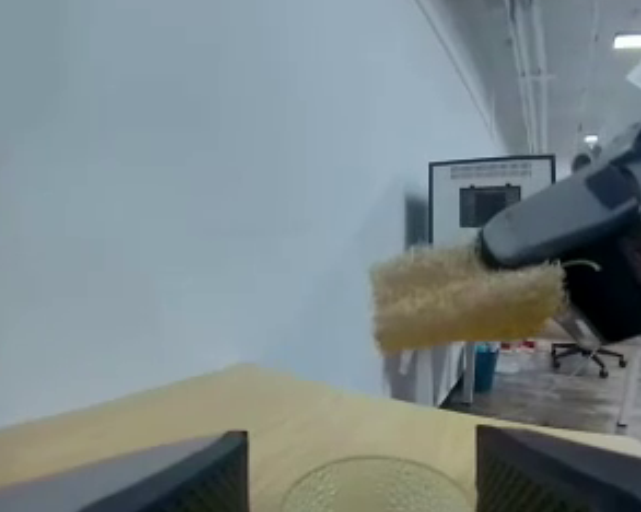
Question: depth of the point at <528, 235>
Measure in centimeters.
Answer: approx. 13.1cm

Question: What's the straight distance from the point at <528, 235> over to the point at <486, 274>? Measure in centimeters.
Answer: approx. 2.7cm

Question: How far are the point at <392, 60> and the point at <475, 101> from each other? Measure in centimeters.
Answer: approx. 156.3cm

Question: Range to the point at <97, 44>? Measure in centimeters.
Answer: approx. 36.5cm

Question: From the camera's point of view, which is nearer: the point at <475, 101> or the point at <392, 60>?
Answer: the point at <392, 60>

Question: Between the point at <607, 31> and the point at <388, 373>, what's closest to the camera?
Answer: the point at <388, 373>

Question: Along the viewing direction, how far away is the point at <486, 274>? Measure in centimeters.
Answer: approx. 13.5cm

